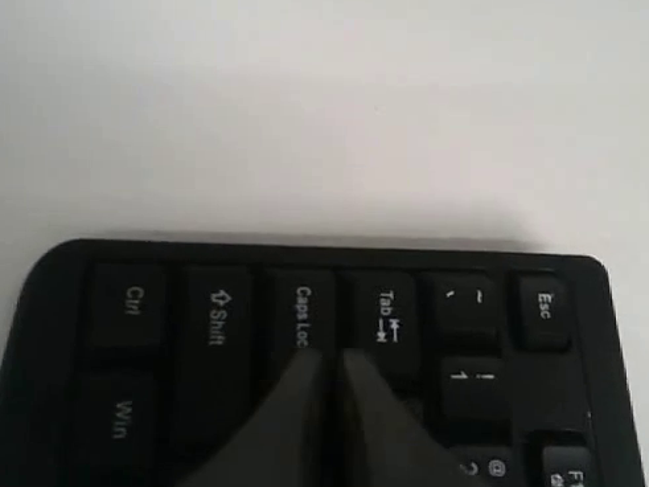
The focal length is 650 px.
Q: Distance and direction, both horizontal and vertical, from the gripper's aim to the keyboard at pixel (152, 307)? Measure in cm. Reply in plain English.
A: Lining up the fingers on the keyboard means moving them 3.9 cm left and 1.0 cm up.
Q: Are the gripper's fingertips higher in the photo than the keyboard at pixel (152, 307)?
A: No.
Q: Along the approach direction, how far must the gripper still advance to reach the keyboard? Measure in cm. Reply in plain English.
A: Depth-wise, along the approach, the keyboard lies in front of the fingers by 3.1 cm.
